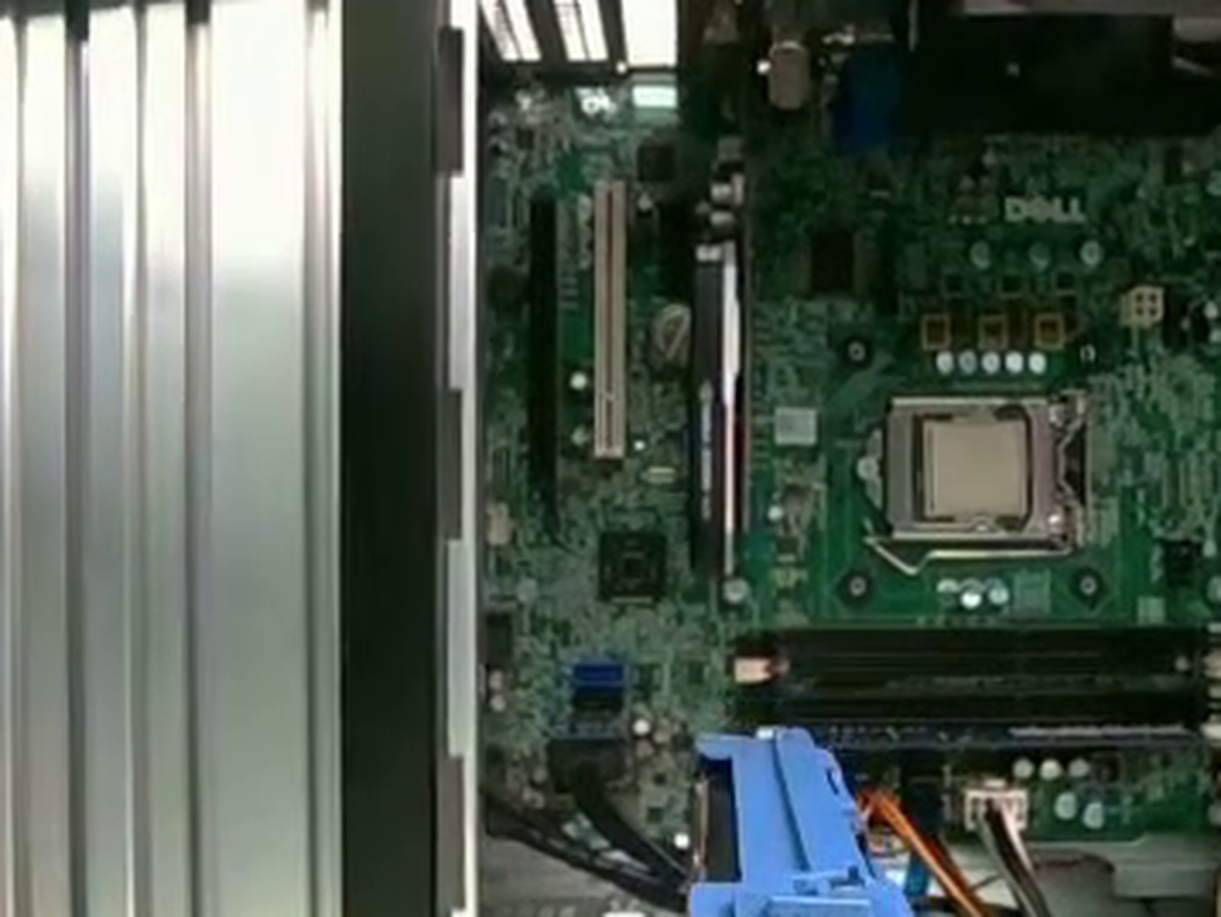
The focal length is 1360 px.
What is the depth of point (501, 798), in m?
0.417
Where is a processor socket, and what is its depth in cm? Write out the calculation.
Location: (979, 470)
Edges: (884, 475), (1082, 475)
Apparent span = 1082 − 884 = 198 px
Real span ≈ 6.4 cm
Distance = focal length × real span / apparent span = 1360 × 6.4 / 198 = 44.0 cm
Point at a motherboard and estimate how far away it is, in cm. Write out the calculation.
Location: (867, 429)
Edges: (857, 778), (867, 152)
Apparent span = √((867 − 857)² + (778 − 152)²) = 626 px
Real span ≈ 19.9 cm
Distance = focal length × real span / apparent span = 1360 × 19.9 / 626 = 43.2 cm
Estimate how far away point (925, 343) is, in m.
0.427
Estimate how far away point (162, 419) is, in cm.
44.7
